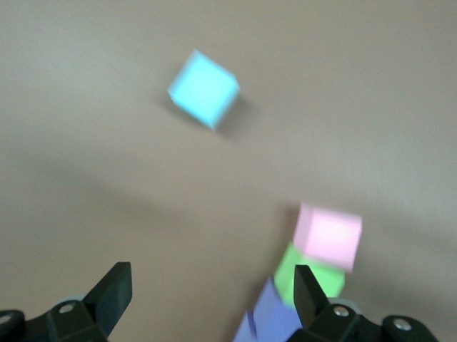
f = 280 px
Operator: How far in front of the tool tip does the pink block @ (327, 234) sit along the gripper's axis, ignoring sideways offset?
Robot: 17.9 cm from the fingertips.
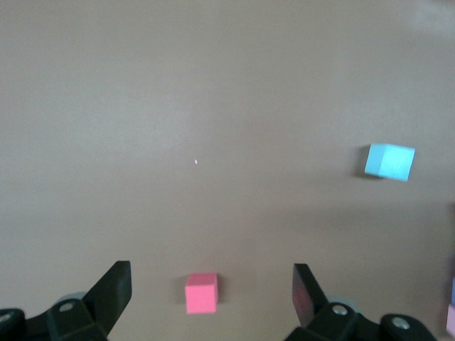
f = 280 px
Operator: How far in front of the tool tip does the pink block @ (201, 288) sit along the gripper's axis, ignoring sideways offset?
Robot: 38.4 cm from the fingertips.
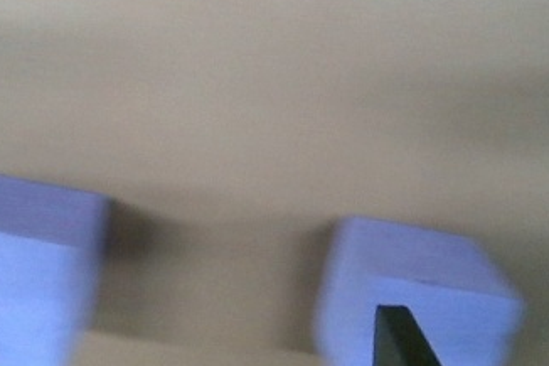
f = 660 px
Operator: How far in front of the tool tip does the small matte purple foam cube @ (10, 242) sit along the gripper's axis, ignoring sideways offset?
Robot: 8.0 cm from the fingertips.
